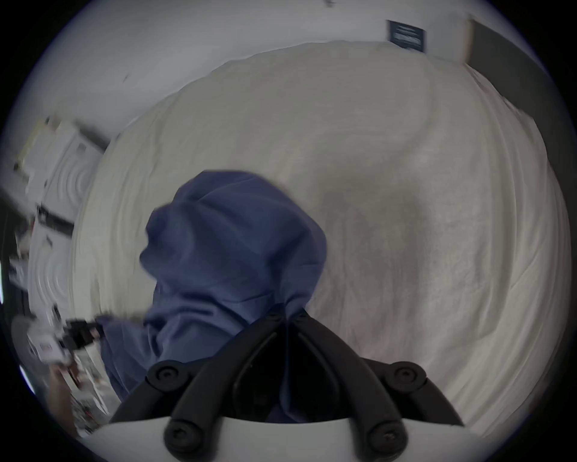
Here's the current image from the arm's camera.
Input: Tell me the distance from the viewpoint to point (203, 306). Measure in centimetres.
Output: 12.6 cm
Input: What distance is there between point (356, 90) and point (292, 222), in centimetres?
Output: 21.3 cm
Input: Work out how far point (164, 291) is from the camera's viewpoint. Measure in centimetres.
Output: 13.7 cm
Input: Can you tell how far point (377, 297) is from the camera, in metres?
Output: 0.105 m
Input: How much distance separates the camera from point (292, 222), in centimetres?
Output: 12.6 cm
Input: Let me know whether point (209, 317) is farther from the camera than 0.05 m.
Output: yes
